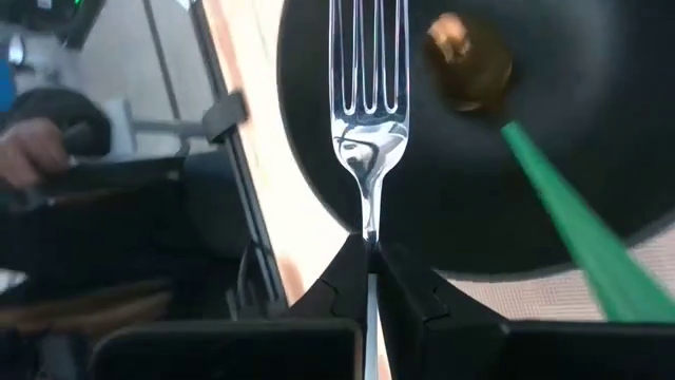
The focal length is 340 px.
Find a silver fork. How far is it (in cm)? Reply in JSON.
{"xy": [369, 126], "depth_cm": 10.8}
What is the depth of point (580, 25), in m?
0.133
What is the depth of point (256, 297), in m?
0.289
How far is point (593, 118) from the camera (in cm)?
13.2
